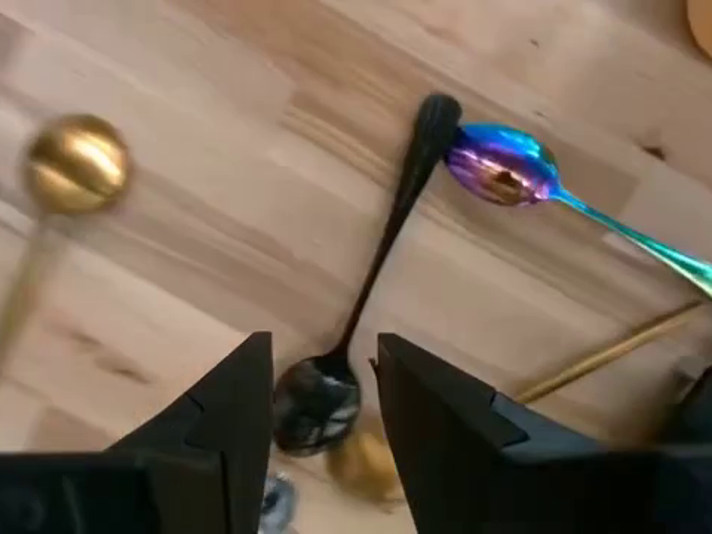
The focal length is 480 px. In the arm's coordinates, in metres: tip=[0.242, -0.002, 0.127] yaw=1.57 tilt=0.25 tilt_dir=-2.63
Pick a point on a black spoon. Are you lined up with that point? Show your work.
Black spoon: at (373, 282)
Where the gripper would land: (339, 263)
Offset right in the image ≈ 0.017 m
Offset up in the image ≈ -0.010 m
Image right, in the arm's axes = (cos(yaw), sin(yaw)) = (cos(1.57), sin(1.57)) = (0.001, 1.000)
Image up, in the arm's axes = (-sin(yaw), cos(yaw)) = (-1.000, 0.001)
Move = offset right * image right + offset up * image up = 0.017 * (0.001, 1.000) + (-0.010) * (-1.000, 0.001) = (0.010, 0.017) m
Goal = tip + move = (0.242, -0.002) + (0.010, 0.017) = (0.252, 0.015) m
Length of the move = sqrt(0.010^2 + 0.017^2) = 0.01972 m
Lined up (within 0.02 m)? 0.01972 < 0.02, so yes
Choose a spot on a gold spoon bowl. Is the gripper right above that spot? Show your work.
Gold spoon bowl: at (365, 463)
Where the gripper would land: (339, 263)
Offset right in the image ≈ 0.015 m
Offset up in the image ≈ -0.105 m
Image right, in the arm's axes = (cos(yaw), sin(yaw)) = (cos(1.57), sin(1.57)) = (0.001, 1.000)
Image up, in the arm's axes = (-sin(yaw), cos(yaw)) = (-1.000, 0.001)
Move = offset right * image right + offset up * image up = 0.015 * (0.001, 1.000) + (-0.105) * (-1.000, 0.001) = (0.105, 0.015) m
Goal = tip + move = (0.242, -0.002) + (0.105, 0.015) = (0.347, 0.013) m
Length of the move = sqrt(0.105^2 + 0.015^2) = 0.106 m
Lined up (within 0.02 m)? 0.106 >= 0.02, so no
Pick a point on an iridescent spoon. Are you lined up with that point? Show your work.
Iridescent spoon: at (499, 165)
Where the gripper would land: (339, 263)
Offset right in the image ≈ 0.073 m
Offset up in the image ≈ 0.048 m
Image right, in the arm's axes = (cos(yaw), sin(yaw)) = (cos(1.57), sin(1.57)) = (0.001, 1.000)
Image up, in the arm's axes = (-sin(yaw), cos(yaw)) = (-1.000, 0.001)
Move = offset right * image right + offset up * image up = 0.073 * (0.001, 1.000) + 0.048 * (-1.000, 0.001) = (-0.048, 0.073) m
Goal = tip + move = (0.242, -0.002) + (-0.048, 0.073) = (0.194, 0.071) m
Length of the move = sqrt((-0.048)^2 + 0.073^2) = 0.087 m
Lined up (within 0.02 m)? 0.087 >= 0.02, so no
